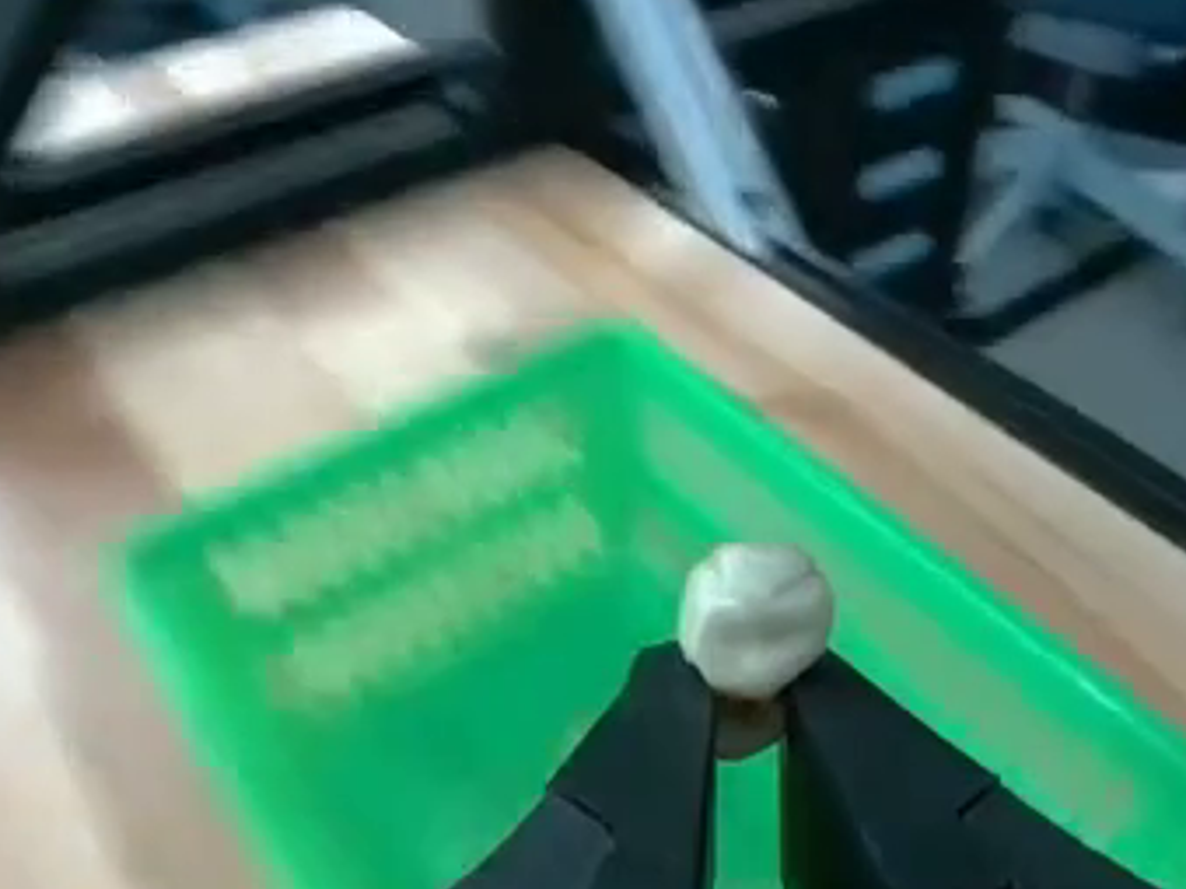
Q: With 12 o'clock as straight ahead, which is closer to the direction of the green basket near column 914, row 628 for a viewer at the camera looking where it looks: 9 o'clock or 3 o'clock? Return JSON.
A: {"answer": "3 o'clock"}
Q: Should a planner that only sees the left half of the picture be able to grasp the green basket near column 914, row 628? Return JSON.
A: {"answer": "no"}
